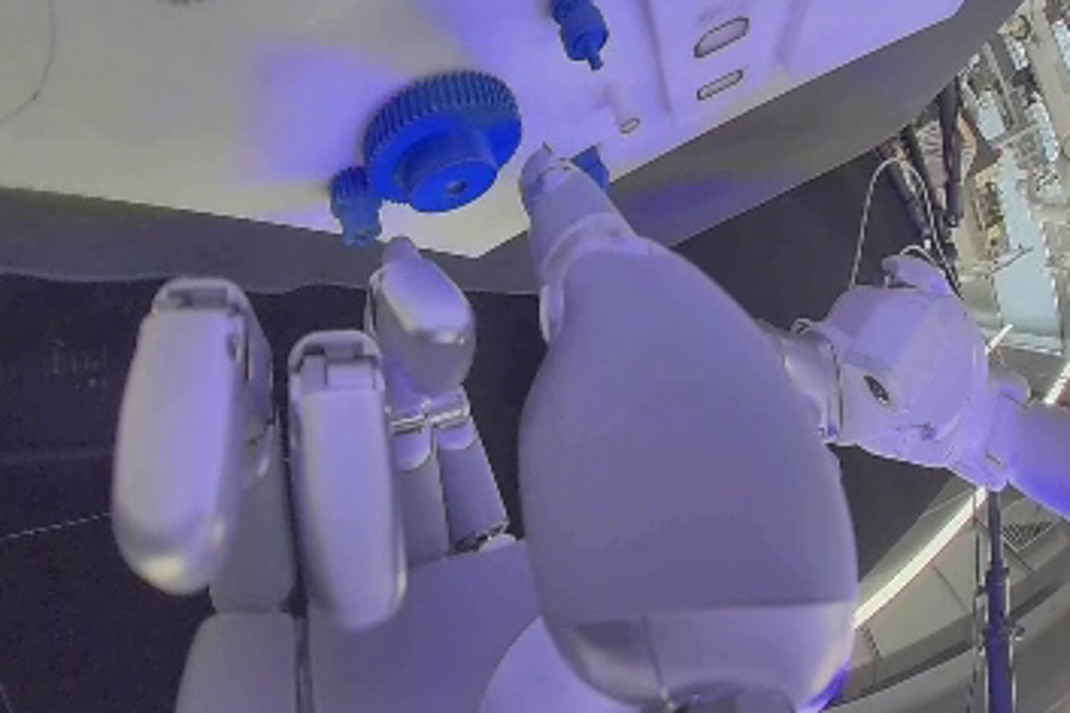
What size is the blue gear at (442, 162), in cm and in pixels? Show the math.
Actual size: about 4.5 cm
Endpoints: (442, 77), (442, 210)
Size in pixels = 210 - 77 = 133 px
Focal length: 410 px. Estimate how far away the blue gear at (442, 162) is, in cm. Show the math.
Depth = focal length * actual size / size in pixels = 410 * 4.5 / 133 = 13.9 cm
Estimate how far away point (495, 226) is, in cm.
27.3
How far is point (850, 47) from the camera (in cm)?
17.1
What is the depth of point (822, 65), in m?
0.187
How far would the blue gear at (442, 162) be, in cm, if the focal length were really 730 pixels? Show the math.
Depth = focal length * actual size / size in pixels = 730 * 4.5 / 133 = 24.7 cm
